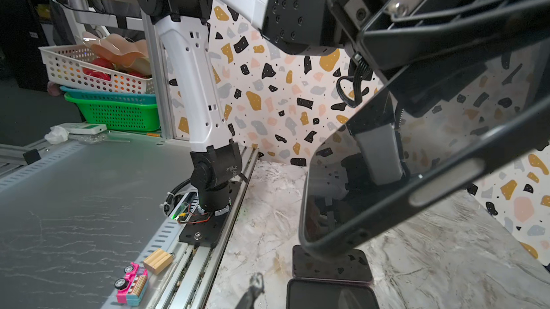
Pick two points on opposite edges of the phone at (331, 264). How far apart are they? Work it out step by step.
True span ≈ 14.6 cm
Endpoints: (292, 261), (369, 267)
Span in pixels = √((369 - 292)² + (267 - 261)²) = 77 px
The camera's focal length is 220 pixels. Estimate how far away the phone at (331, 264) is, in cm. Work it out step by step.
Distance = focal length · true span / span in pixels = 220 · 14.6 / 77 = 41.7 cm
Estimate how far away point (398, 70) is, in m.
0.12
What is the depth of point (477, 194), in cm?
74.0
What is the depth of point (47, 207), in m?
0.43
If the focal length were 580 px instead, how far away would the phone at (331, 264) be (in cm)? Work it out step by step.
Distance = focal length · true span / span in pixels = 580 · 14.6 / 77 = 110.0 cm
